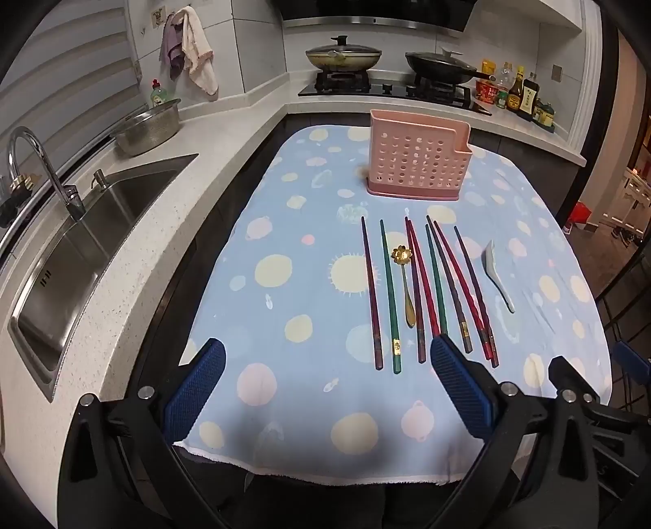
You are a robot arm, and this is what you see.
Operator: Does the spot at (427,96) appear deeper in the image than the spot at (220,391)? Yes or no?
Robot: Yes
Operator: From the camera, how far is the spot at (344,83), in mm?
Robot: 852 millimetres
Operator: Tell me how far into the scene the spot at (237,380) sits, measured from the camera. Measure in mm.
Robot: 244 millimetres
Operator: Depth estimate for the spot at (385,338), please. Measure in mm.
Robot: 272 millimetres
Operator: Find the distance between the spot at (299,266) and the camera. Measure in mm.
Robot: 340 millimetres
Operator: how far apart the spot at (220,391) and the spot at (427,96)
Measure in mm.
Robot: 1098 millimetres
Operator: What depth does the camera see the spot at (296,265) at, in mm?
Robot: 342 millimetres
